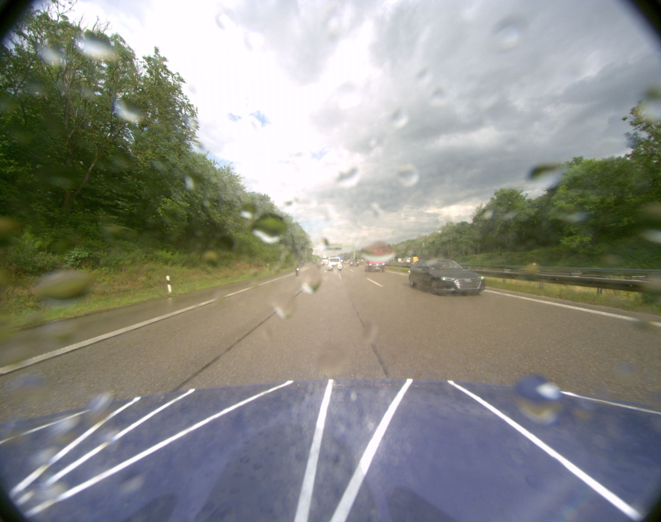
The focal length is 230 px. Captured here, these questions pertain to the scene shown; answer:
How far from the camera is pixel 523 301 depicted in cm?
804

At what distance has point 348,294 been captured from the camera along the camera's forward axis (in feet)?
37.0

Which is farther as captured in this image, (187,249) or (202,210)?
(187,249)

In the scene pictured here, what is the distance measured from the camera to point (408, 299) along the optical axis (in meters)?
9.34

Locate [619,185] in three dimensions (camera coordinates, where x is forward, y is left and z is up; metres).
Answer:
(28.73, -35.58, 9.71)

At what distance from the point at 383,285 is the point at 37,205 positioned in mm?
20049

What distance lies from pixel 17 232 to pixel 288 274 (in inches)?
770

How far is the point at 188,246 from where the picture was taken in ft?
78.8

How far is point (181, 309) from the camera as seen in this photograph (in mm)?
8771

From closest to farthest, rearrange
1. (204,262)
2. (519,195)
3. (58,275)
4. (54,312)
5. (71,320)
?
(71,320) < (54,312) < (58,275) < (204,262) < (519,195)

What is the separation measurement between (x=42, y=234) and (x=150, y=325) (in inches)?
449

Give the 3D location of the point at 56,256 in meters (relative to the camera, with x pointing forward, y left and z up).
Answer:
(11.60, 13.74, 0.38)

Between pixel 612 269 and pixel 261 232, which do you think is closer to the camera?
pixel 612 269

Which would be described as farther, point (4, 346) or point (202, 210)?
point (202, 210)

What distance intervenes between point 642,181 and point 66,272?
52.3 metres

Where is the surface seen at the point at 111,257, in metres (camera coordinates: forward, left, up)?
(13.17, 12.48, 0.33)

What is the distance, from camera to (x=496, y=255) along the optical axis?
52826 millimetres

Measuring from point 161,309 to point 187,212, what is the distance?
40.9 feet

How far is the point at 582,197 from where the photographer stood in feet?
98.2

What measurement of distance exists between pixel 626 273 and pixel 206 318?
39.3 metres

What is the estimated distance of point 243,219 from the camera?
1155 inches

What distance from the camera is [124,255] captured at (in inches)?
595

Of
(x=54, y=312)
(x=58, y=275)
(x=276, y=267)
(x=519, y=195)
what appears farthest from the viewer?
(x=519, y=195)
